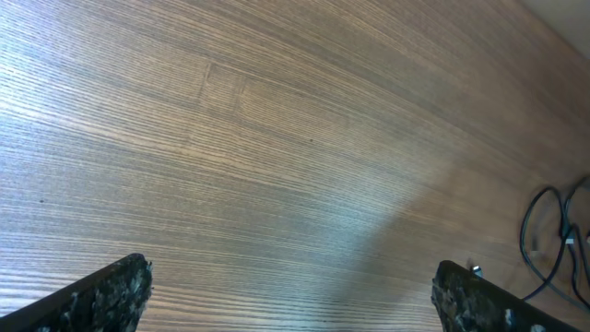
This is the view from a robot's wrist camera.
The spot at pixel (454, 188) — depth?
18 in.
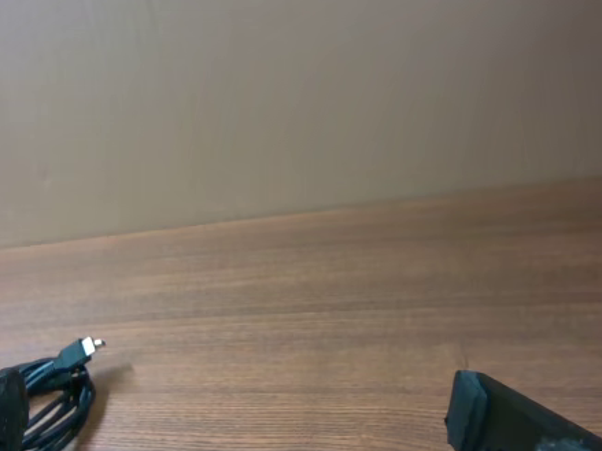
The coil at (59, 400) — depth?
13 in.
